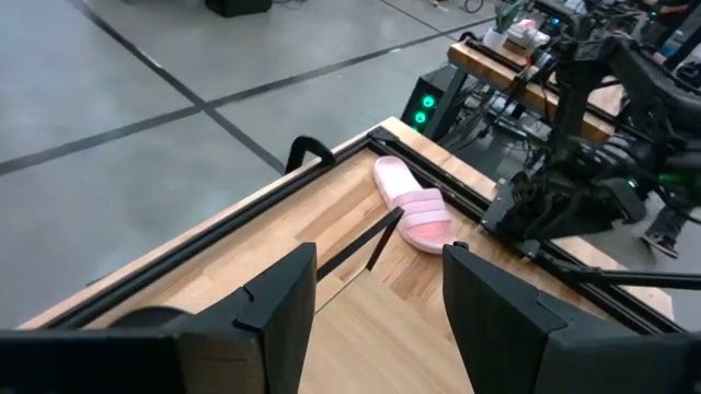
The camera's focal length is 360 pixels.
> Is point 320,23 nearer the camera than point 29,181 is? Answer yes or no.
no
> I want to know how far point 343,54 is from the camera.
In camera coordinates, point 343,54 has a depth of 11.2 feet.
> What's the distance from my viewpoint to point 128,113?
The distance from the camera to point 128,113 is 6.6 feet.
> Is point 292,109 located more distant from the camera compared to point 494,314? Answer yes or no.
yes
> What is the Euclidean distance between point 185,195 and point 128,113?
In the real scene, point 185,195 and point 128,113 are separated by 2.4 feet, point to point.
